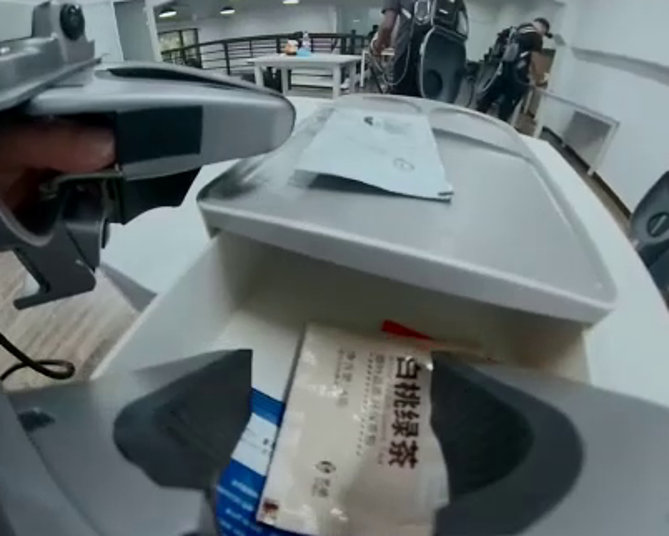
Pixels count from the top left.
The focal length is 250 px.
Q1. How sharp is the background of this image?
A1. The background is somewhat soft and lacks fine detail.

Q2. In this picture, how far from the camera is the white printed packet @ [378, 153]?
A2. 0.123 m

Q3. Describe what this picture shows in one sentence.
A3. A gripper's jaws are around a beige packet with Chinese writing in an open white container with a grey lid or tray, while people wearing equipment on their backs stand in the room behind.

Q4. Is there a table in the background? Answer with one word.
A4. Yes

